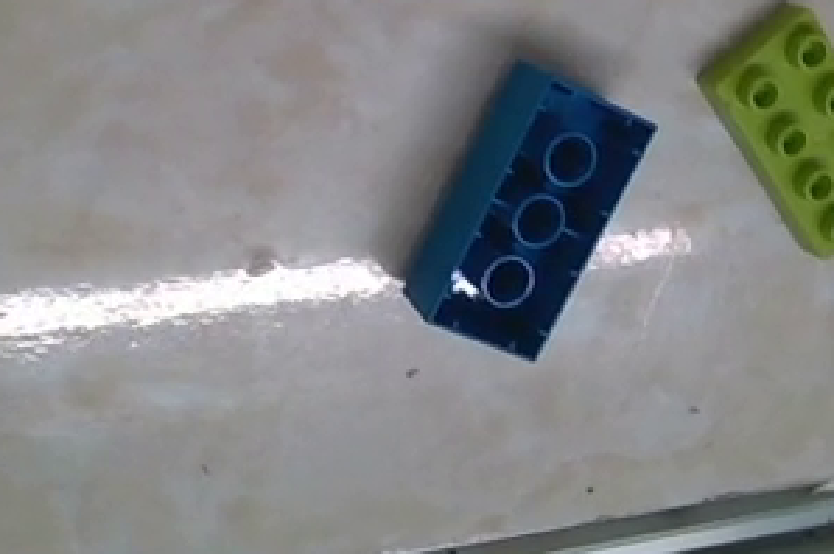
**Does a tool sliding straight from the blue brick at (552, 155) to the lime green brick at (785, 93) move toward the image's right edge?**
yes

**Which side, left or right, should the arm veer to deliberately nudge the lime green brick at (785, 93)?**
right

